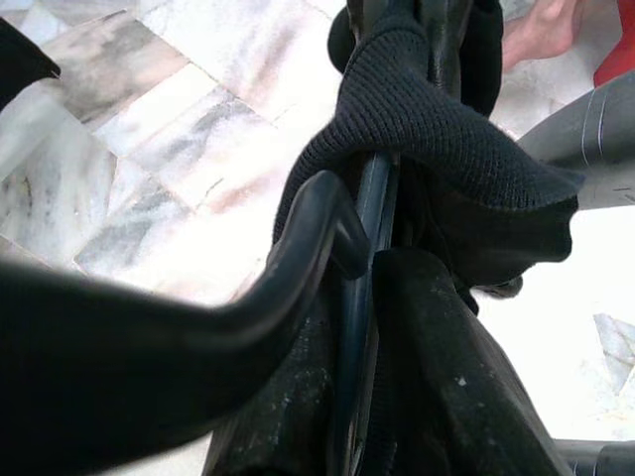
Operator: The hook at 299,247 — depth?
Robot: 6.9 cm, roughly.
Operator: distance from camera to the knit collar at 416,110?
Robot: The knit collar at 416,110 sits about 8.3 cm away.
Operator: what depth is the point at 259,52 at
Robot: The depth is 104.7 cm.
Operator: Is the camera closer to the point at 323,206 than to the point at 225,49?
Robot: yep
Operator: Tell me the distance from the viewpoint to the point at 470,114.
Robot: I'd say 8.7 cm.
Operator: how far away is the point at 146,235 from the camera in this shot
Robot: The point at 146,235 sits about 94.0 cm away.
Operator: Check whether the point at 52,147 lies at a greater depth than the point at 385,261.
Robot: yep
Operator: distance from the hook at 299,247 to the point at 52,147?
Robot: Close to 122.2 cm.
